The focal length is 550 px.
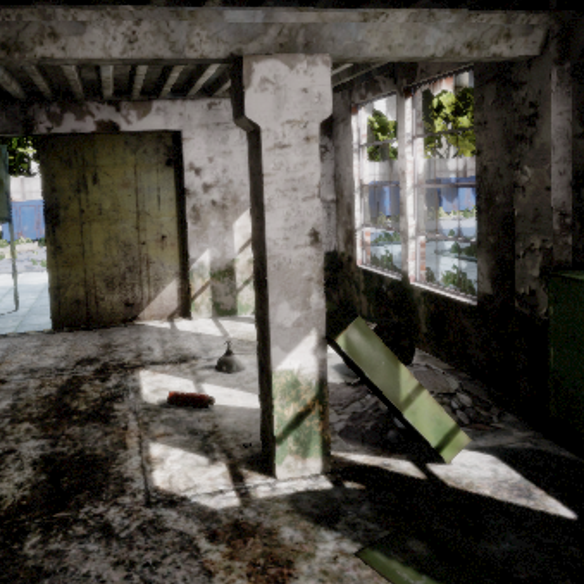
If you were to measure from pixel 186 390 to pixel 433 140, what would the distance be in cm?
4405

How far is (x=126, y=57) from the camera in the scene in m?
4.45

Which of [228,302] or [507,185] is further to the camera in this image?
[228,302]

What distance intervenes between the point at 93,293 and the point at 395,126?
134 ft

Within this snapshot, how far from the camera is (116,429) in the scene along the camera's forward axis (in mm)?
6489

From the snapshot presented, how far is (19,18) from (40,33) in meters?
0.19

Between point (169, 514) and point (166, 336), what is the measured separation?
5.50 metres

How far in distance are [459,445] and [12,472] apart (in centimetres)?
441

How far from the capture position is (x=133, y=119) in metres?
10.2

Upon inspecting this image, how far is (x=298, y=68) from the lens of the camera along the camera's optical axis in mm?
4824

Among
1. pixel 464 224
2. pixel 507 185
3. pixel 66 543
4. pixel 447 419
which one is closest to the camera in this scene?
pixel 66 543

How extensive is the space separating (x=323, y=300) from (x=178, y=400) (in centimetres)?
278

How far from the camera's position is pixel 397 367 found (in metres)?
5.46

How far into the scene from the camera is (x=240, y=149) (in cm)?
1097

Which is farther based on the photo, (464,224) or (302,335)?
(464,224)

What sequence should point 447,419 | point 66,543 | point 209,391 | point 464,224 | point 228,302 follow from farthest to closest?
point 464,224 > point 228,302 > point 209,391 > point 447,419 > point 66,543

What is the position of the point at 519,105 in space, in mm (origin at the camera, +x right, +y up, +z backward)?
(2442, 2052, -6130)

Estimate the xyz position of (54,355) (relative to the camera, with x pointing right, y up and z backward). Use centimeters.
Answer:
(-406, -107, -916)

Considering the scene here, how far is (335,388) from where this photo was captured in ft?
25.2

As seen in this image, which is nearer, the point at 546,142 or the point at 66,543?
the point at 66,543

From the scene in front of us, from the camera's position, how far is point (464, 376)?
26.7 ft

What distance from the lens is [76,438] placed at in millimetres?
6275

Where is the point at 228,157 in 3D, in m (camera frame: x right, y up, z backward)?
(-1.32, 2.76, -10.92)
